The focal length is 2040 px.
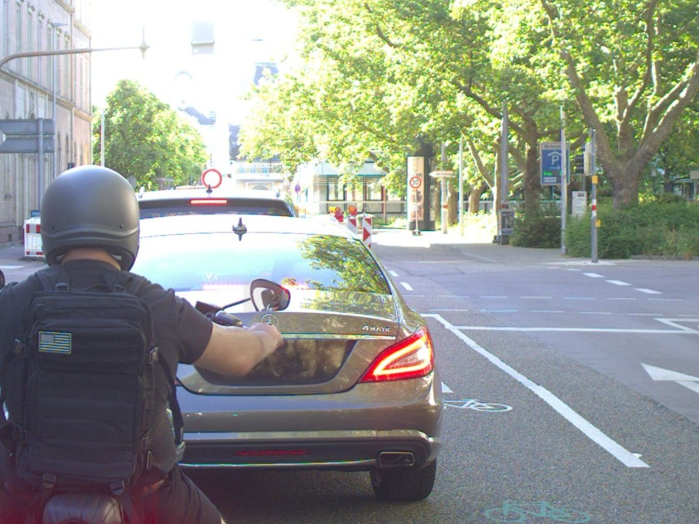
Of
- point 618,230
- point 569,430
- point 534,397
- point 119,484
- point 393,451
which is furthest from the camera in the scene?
point 618,230

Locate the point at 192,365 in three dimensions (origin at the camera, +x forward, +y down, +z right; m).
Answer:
(5.13, 0.26, -0.40)

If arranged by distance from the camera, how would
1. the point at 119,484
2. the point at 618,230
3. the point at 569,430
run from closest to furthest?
1. the point at 119,484
2. the point at 569,430
3. the point at 618,230

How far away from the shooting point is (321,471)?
9.25 m

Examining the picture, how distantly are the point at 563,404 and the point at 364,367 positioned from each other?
655 cm

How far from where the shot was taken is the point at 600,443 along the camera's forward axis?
42.7ft

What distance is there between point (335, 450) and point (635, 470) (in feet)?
10.4

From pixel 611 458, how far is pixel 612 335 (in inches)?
468

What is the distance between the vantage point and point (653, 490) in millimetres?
10988

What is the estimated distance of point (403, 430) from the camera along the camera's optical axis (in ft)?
30.3

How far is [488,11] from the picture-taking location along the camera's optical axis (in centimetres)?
5984

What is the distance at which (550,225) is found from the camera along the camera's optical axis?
236 ft

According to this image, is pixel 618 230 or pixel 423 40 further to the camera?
pixel 423 40

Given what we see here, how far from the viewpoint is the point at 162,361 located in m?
4.99

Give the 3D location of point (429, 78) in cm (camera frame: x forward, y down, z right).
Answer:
(7536, -675, 294)

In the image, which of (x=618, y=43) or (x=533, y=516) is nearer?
(x=533, y=516)

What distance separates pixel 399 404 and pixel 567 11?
46826 millimetres

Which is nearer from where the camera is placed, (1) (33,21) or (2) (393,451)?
(2) (393,451)

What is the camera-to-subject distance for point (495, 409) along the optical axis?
49.5 ft

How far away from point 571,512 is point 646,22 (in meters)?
42.5

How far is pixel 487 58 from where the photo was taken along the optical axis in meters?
69.8

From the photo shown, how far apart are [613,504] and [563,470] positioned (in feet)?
3.63

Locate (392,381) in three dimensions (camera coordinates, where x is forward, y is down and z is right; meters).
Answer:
(9.37, 0.54, 0.20)
